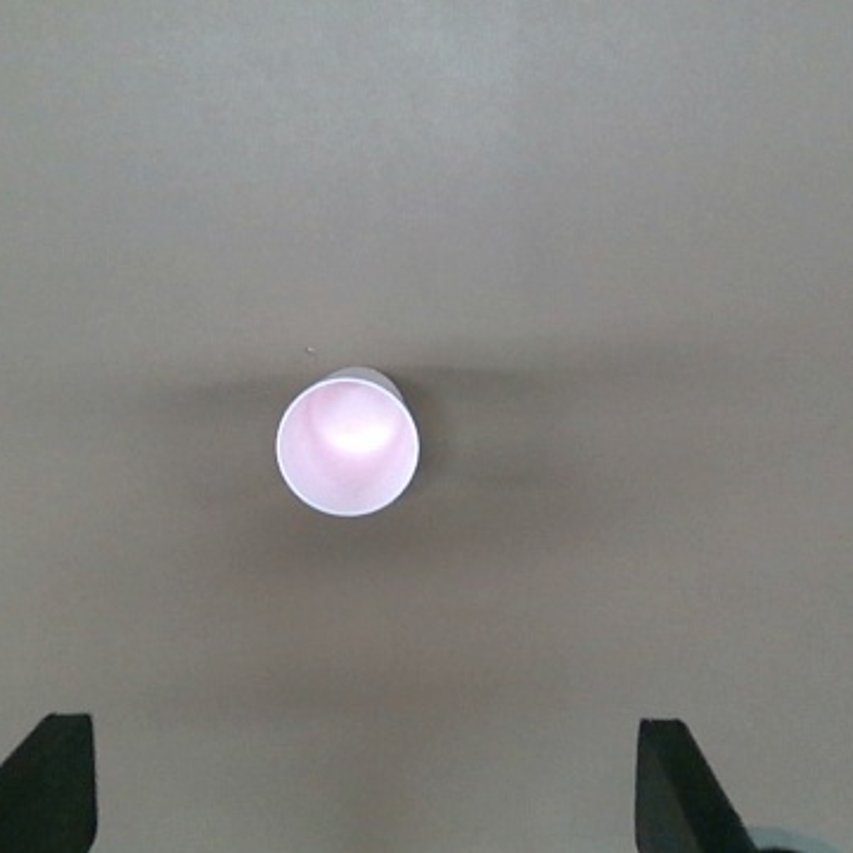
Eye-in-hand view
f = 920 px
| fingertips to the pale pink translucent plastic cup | 394 mm. |
